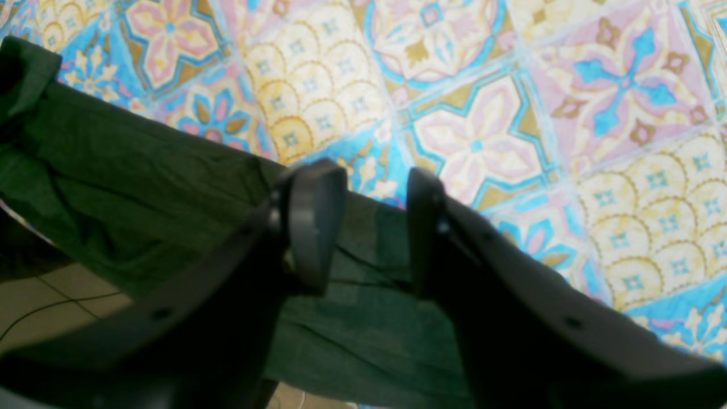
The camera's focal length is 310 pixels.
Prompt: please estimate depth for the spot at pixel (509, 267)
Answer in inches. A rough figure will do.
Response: 3

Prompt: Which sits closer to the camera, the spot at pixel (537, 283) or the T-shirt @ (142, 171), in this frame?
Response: spot at pixel (537, 283)

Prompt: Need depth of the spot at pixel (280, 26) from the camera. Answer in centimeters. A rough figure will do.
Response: 22

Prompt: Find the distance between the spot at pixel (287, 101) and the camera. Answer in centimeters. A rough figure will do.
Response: 22

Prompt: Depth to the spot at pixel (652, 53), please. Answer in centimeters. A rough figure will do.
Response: 18

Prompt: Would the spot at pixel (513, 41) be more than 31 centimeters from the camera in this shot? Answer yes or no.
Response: no

